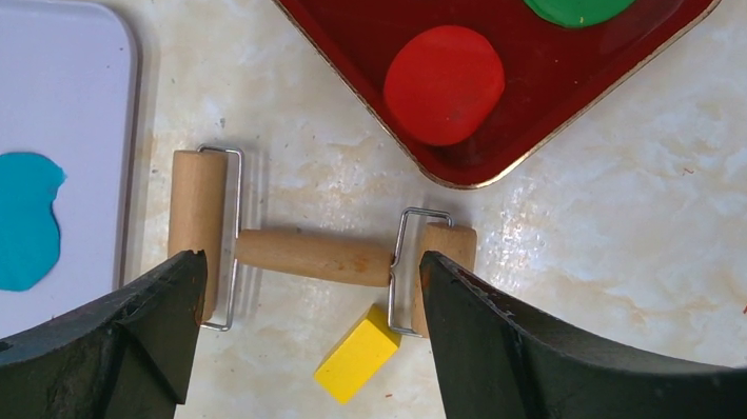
How long is it, the yellow block @ (367, 346)? Reply in plain English.
=> At its longest, the yellow block @ (367, 346) measures roughly 0.052 meters.
How much is the width of the yellow block @ (367, 346)? Reply in plain English.
=> The yellow block @ (367, 346) is roughly 0.026 meters across.
How far is the yellow block @ (367, 346) to the roller @ (448, 239)? Reply in plain English.
=> The actual distance between the yellow block @ (367, 346) and the roller @ (448, 239) is close to 0.075 meters.
